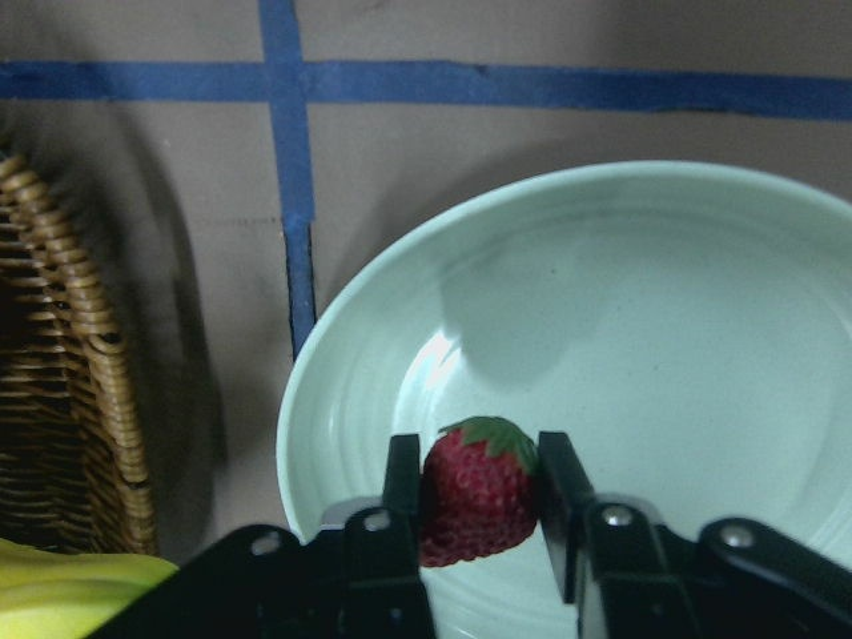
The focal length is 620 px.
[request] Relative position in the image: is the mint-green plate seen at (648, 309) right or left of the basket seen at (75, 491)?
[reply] Right
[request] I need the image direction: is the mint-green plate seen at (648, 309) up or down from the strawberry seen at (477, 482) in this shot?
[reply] Up
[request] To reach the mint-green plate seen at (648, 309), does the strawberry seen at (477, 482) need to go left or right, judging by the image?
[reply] Right
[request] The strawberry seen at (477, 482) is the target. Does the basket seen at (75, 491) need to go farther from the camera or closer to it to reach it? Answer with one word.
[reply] Closer
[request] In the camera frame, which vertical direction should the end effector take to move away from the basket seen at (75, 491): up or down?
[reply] Up
